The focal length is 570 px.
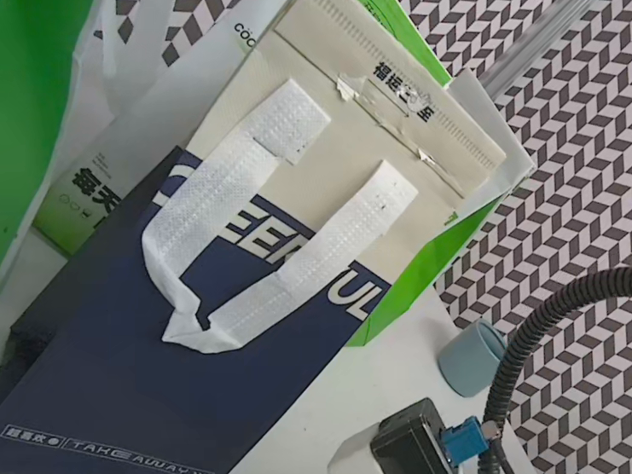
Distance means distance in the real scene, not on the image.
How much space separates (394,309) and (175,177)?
354 millimetres

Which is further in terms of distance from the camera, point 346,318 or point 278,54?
point 346,318

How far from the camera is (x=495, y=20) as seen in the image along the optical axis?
2.777ft

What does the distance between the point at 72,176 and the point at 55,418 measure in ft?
0.526

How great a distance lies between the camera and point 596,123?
2.642ft

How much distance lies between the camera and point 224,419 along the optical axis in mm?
333

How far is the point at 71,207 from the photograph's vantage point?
0.424 m

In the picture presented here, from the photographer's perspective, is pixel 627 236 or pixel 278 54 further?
pixel 627 236

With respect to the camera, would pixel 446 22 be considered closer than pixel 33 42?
No

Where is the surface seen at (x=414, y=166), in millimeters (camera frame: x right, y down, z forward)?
(51, -32, 282)

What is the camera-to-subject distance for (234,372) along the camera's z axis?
31.7cm

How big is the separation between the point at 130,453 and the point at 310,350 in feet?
0.358

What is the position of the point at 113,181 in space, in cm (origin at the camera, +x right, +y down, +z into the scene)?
(-12.1, -3.0, 41.4)

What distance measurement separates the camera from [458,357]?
681 millimetres

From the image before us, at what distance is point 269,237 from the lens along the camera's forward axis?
0.942ft

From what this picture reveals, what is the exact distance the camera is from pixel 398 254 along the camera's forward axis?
301 millimetres

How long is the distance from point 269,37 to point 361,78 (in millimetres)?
41
